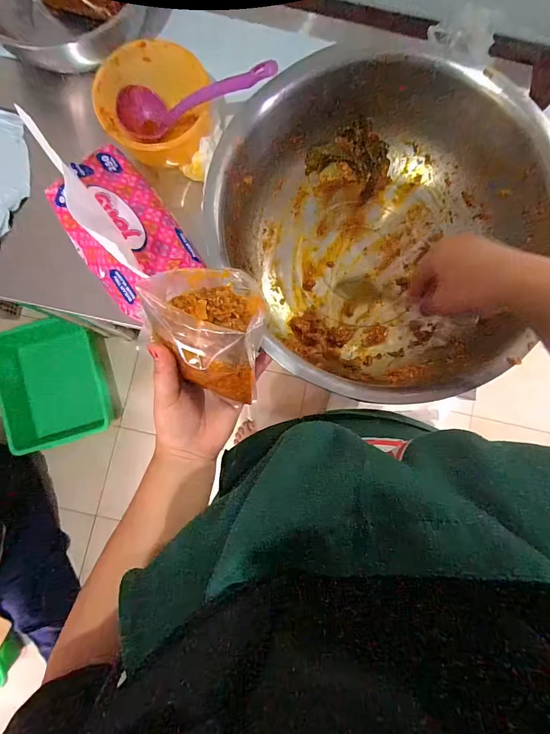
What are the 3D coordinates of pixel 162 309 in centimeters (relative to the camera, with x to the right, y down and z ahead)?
(-8.0, -4.1, 25.7)

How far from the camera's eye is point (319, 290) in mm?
498

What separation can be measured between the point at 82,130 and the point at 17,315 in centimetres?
87.0

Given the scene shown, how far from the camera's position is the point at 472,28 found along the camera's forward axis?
0.492 m

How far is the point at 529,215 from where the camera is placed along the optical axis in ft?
1.367

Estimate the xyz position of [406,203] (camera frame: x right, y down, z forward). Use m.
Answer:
(0.185, -0.229, 0.508)

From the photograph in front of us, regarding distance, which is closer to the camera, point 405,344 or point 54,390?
point 405,344

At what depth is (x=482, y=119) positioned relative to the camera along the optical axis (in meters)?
0.421

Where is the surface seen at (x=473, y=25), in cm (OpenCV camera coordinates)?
(27.0, -46.3, 49.1)

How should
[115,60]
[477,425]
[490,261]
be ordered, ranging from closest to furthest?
[490,261] < [115,60] < [477,425]

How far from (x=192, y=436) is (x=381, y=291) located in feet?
1.069

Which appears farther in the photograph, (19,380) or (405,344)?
(19,380)

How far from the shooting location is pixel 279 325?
1.561 ft

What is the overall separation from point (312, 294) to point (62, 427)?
112.7cm

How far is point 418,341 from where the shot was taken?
486 millimetres

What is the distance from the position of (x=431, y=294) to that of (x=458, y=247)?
0.047m

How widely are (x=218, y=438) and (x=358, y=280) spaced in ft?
0.950

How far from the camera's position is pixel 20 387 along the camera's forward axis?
3.834ft

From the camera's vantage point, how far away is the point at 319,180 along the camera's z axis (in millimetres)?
502

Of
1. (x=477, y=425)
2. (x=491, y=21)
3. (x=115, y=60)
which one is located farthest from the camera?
(x=477, y=425)

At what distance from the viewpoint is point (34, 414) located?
1.193 metres

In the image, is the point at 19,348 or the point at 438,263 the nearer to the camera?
the point at 438,263

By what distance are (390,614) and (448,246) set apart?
0.951ft
